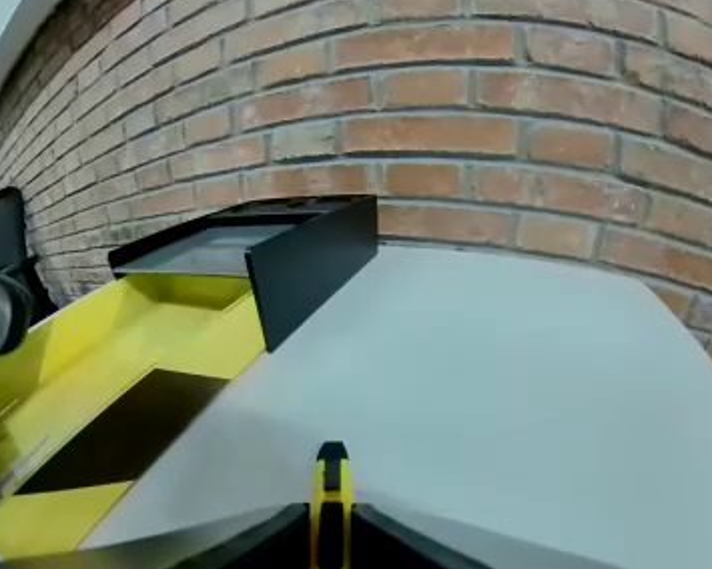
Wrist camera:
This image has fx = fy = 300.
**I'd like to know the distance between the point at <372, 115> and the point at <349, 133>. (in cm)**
3.9 centimeters

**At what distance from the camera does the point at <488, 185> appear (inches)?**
15.3 inches

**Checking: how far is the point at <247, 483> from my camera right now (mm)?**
117 millimeters

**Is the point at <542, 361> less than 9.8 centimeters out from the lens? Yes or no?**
no

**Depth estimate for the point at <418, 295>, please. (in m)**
0.298 meters

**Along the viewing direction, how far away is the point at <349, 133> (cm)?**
42.3 centimeters

